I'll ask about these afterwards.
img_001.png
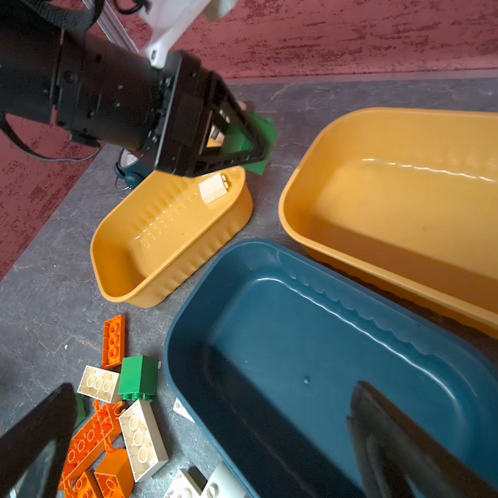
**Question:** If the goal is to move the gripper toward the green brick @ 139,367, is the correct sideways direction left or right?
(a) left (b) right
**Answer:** a

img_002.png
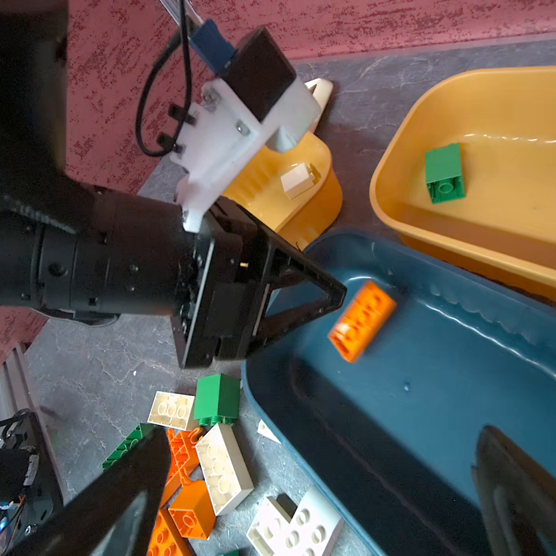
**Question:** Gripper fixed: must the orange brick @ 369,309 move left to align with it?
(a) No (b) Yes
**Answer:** b

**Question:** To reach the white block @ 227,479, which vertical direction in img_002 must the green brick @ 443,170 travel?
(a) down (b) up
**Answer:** a

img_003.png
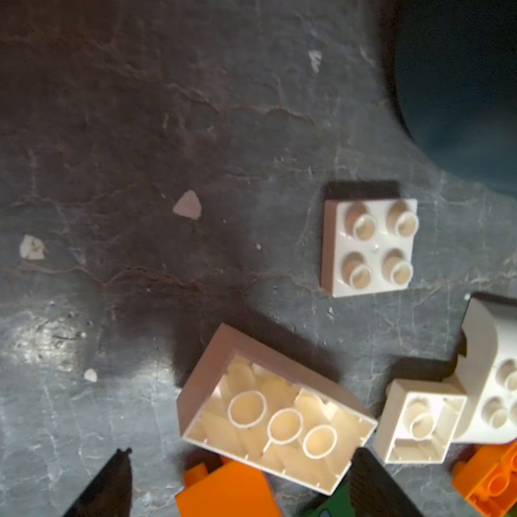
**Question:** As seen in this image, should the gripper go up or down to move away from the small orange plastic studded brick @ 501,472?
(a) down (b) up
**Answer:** b

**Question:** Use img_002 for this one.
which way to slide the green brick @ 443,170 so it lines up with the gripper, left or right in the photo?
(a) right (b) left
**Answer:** b

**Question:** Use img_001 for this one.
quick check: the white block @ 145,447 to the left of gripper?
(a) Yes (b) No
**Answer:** a

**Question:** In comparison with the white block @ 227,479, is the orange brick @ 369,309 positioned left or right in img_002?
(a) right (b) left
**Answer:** a

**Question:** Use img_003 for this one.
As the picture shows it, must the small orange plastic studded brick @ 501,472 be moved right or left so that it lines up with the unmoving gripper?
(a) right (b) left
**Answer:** b

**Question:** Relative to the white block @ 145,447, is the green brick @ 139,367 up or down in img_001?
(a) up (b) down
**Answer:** a

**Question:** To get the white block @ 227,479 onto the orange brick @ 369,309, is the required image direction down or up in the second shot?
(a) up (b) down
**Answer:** a

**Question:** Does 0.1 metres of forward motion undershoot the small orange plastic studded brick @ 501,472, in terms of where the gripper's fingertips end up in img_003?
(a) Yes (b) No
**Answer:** b

